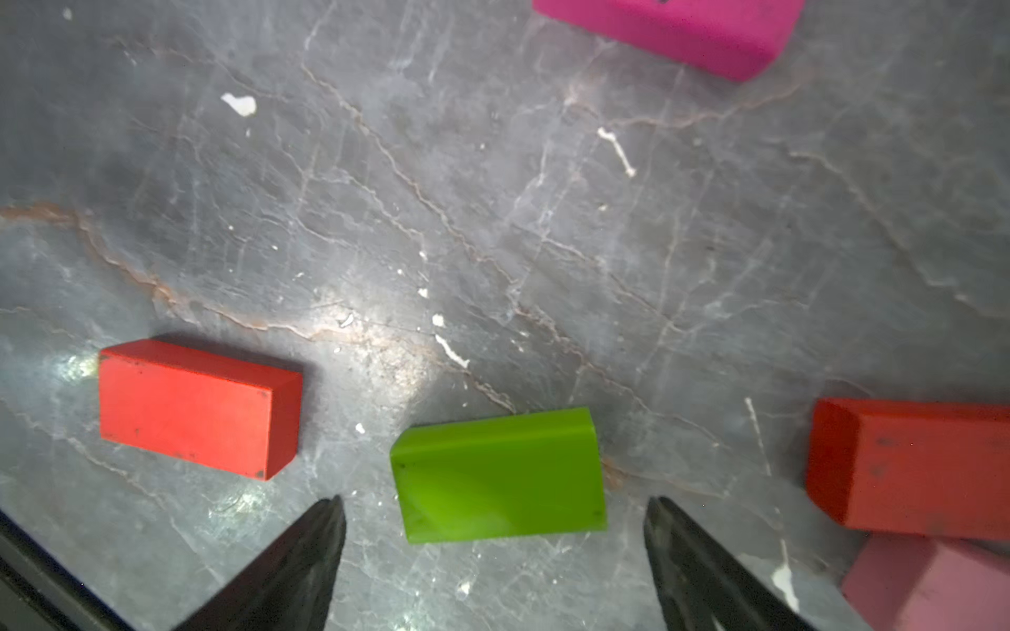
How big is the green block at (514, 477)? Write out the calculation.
Actual size ≈ 5.8 cm
Edges: (397, 491), (600, 467)
Apparent size = √((600 − 397)² + (491 − 467)²) = 204 px
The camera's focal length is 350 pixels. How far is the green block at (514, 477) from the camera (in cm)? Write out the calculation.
Depth = focal length × actual size / apparent size = 350 × 5.8 / 204 = 10.0 cm
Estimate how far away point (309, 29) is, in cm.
10.5
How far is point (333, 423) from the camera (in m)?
0.12
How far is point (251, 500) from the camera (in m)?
0.13
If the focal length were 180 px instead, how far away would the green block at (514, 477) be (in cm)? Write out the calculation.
Depth = focal length × actual size / apparent size = 180 × 5.8 / 204 = 5.1 cm
